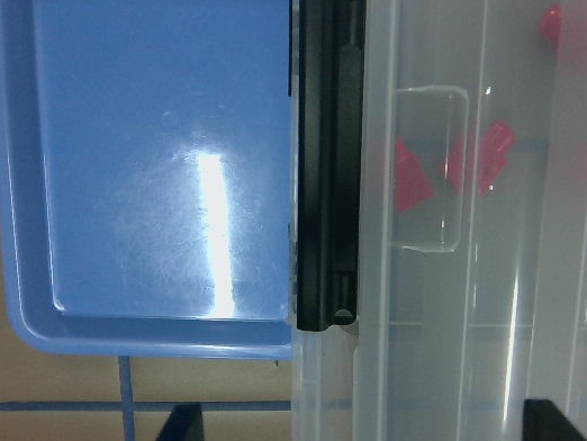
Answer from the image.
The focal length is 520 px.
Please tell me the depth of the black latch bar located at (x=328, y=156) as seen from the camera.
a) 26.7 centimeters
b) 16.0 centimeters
a)
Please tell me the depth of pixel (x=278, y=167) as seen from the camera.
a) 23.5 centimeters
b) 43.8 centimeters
b)
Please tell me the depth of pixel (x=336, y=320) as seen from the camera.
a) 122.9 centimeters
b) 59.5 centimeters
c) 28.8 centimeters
c)
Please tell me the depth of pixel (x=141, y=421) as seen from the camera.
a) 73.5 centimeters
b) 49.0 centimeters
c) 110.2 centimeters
b)
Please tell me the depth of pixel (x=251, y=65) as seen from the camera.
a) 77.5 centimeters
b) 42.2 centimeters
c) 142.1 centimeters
b)
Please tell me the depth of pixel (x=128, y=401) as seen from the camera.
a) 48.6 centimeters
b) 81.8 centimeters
a)
